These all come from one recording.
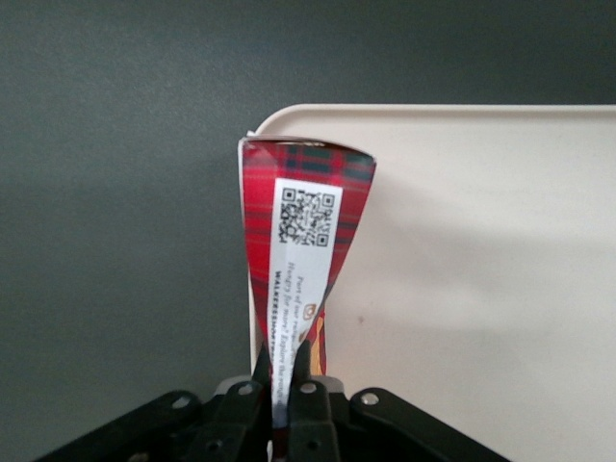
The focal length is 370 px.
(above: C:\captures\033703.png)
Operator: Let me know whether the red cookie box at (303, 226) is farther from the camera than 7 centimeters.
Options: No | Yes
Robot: Yes
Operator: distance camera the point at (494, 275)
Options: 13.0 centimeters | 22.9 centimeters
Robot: 22.9 centimeters
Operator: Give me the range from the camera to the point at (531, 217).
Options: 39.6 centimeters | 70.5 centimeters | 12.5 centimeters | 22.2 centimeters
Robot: 22.2 centimeters
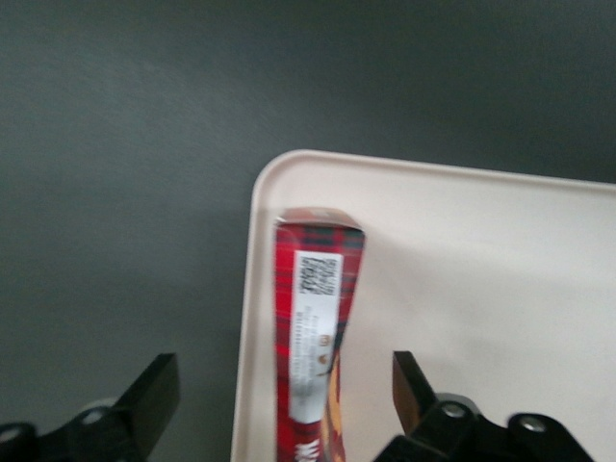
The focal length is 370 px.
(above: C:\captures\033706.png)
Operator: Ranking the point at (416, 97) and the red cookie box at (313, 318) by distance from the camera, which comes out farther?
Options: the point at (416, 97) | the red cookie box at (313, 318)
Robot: the point at (416, 97)
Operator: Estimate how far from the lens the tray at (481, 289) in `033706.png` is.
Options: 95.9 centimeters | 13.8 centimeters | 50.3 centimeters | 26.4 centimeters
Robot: 26.4 centimeters
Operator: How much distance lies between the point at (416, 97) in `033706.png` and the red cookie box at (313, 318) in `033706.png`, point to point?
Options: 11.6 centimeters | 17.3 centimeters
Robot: 17.3 centimeters
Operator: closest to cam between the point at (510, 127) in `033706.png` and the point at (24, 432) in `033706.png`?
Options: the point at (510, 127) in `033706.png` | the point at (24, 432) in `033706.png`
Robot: the point at (24, 432) in `033706.png`
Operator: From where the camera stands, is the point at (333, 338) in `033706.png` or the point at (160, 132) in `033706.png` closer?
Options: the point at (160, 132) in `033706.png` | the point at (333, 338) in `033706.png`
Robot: the point at (333, 338) in `033706.png`
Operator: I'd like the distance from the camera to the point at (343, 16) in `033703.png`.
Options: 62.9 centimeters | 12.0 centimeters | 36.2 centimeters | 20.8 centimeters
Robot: 20.8 centimeters
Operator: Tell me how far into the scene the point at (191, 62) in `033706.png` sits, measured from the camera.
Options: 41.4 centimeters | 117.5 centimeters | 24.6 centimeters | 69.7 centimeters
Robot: 24.6 centimeters
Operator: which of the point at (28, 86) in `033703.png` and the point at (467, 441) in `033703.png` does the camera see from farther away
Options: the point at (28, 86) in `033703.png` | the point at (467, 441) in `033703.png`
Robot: the point at (28, 86) in `033703.png`
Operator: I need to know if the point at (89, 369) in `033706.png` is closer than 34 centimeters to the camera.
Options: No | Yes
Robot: Yes
